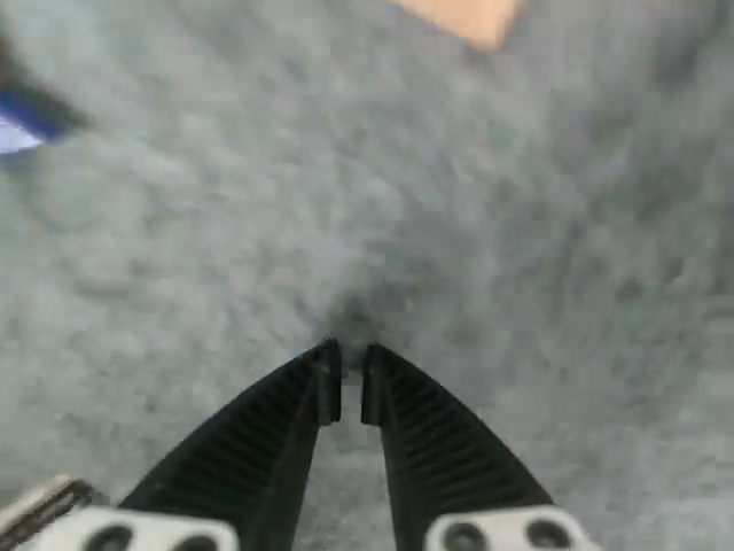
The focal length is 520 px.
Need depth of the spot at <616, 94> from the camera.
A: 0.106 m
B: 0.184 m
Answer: A
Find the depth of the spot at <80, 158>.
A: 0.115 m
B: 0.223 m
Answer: A
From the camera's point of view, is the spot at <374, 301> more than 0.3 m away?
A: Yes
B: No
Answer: B
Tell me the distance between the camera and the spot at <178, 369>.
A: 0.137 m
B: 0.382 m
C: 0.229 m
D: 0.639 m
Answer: A
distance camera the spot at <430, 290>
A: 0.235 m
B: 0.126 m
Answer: B
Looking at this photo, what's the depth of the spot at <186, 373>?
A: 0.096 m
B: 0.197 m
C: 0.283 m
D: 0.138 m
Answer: D
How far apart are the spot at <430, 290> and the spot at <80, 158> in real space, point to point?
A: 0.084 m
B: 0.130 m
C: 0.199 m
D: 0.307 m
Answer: A
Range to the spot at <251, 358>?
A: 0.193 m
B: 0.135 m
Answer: B
